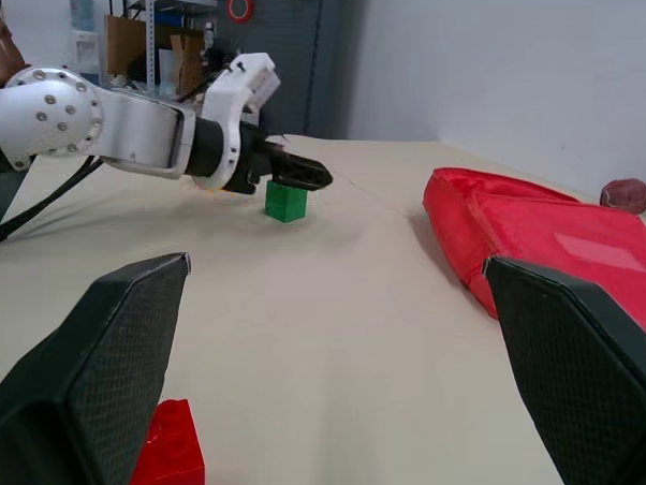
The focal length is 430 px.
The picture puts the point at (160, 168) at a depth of 32.0 centimetres.
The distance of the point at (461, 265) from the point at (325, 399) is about 18.9 centimetres.
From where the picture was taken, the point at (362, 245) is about 40.1 centimetres away.
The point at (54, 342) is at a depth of 5.8 centimetres.
